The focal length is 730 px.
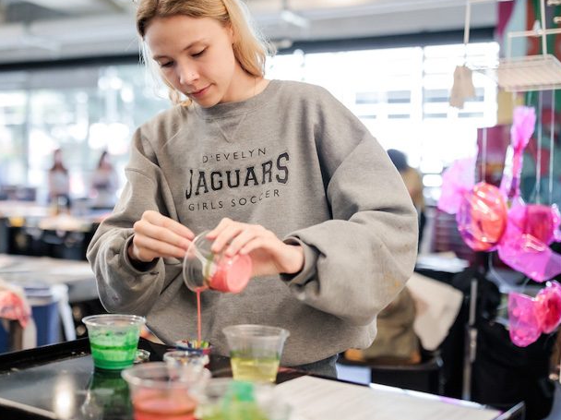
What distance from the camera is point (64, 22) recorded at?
323 inches

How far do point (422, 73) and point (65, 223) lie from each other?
4111mm

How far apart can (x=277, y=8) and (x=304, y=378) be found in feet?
20.4

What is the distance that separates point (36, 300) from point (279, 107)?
6.16 feet

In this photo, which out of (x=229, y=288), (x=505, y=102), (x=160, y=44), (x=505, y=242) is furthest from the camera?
(x=505, y=102)

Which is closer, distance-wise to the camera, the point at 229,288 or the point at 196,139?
the point at 229,288

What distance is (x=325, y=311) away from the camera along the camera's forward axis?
3.97ft

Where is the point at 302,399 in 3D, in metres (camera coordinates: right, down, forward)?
(0.03, 0.26, 1.02)

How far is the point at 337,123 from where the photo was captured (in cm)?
138

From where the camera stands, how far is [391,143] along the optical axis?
8.07 meters

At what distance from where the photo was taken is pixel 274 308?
4.40 feet

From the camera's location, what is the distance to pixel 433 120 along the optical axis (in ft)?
25.5

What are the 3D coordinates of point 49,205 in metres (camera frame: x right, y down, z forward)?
(-2.76, -0.05, 8.60)

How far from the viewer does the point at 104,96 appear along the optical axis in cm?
999

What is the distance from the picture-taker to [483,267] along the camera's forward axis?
3.71 m

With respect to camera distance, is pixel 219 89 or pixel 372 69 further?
pixel 372 69

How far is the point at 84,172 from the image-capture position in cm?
1012

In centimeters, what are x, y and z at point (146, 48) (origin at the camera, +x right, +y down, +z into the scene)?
(-29, -35, 155)

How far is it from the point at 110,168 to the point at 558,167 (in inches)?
183

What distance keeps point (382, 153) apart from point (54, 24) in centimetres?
773

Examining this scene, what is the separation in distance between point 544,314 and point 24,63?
965cm

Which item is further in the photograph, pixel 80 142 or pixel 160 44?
pixel 80 142

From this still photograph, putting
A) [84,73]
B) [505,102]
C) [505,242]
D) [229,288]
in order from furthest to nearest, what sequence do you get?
1. [84,73]
2. [505,102]
3. [505,242]
4. [229,288]
